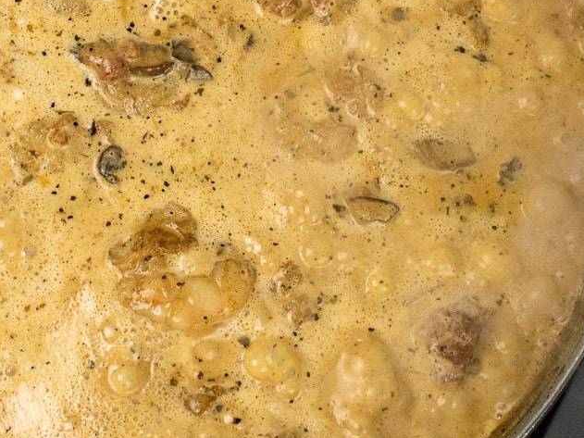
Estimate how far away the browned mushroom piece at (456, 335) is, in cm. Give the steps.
Endpoints: (433, 312), (462, 377)
Physical span ~ 2.3 cm
Span in pixels = sqrt((462 - 433)**2 + (377 - 312)**2) = 71 px
Focal length ~ 1520 px
Depth = focal length * physical span / span in pixels = 1520 * 2.3 / 71 = 49.2 cm
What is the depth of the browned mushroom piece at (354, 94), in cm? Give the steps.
Endpoints: (325, 91), (383, 91)
Physical span ~ 1.9 cm
Span in pixels = 383 - 325 = 58 px
Depth = focal length * physical span / span in pixels = 1520 * 1.9 / 58 = 49.8 cm
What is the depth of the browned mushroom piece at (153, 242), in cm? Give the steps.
Endpoints: (110, 260), (194, 218)
Physical span ~ 3.1 cm
Span in pixels = sqrt((194 - 110)**2 + (260 - 218)**2) = 94 px
Depth = focal length * physical span / span in pixels = 1520 * 3.1 / 94 = 50.1 cm
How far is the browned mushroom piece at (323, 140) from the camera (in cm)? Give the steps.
Endpoints: (297, 143), (356, 143)
Physical span ~ 2.0 cm
Span in pixels = 356 - 297 = 59 px
Depth = focal length * physical span / span in pixels = 1520 * 2.0 / 59 = 51.5 cm
